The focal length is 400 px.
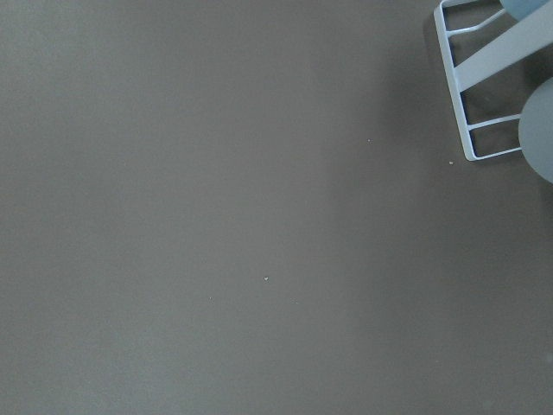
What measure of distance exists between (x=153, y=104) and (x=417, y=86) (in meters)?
0.224

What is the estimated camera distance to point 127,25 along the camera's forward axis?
340 millimetres

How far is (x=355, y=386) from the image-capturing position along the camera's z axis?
0.349 metres

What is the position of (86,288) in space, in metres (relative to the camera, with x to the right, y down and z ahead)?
(-0.166, 0.068, 0.350)

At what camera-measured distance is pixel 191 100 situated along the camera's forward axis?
0.341m

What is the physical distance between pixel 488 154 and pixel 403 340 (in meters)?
0.173

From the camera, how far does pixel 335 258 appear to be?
344mm

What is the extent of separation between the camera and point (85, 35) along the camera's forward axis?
0.341 meters

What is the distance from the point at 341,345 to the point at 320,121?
7.60 inches

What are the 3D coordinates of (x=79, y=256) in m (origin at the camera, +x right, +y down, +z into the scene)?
(-0.171, 0.040, 0.349)

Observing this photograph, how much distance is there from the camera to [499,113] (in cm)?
33.7

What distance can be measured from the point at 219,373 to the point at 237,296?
0.070 m

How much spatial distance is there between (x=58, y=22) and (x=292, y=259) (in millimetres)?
284

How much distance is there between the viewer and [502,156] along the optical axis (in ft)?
1.108

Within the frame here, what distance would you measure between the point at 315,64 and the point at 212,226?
0.162 metres

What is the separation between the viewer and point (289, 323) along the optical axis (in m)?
0.347

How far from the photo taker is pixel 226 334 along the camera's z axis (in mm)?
349

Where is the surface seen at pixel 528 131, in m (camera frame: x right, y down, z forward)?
(0.160, -0.050, 0.254)
